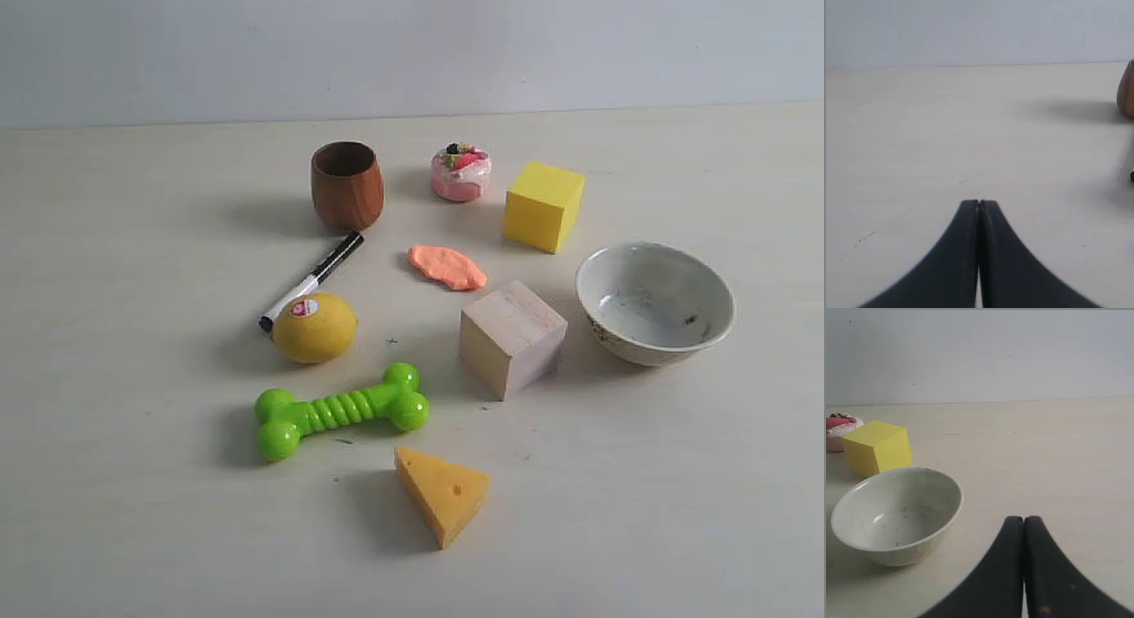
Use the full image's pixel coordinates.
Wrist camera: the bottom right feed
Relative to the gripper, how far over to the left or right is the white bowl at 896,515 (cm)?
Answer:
Left: 14.2 centimeters
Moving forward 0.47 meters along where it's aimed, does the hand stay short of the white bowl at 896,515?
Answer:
No
